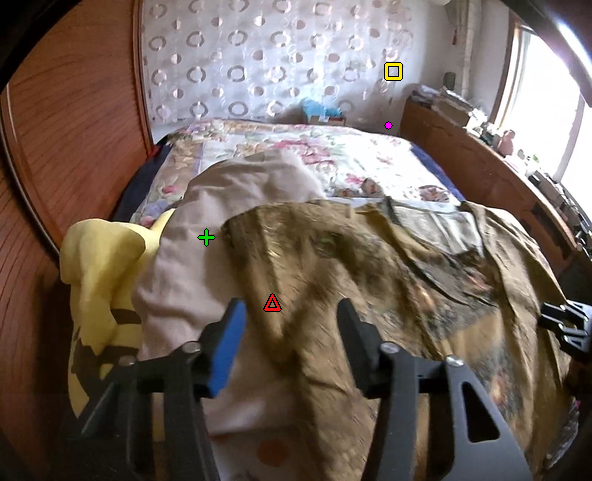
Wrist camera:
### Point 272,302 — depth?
Looks like 14.3 centimetres.

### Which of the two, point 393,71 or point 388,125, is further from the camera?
That's point 388,125.

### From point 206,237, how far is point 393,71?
Around 219.0 centimetres, point to point.

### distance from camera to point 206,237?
18.3 centimetres.

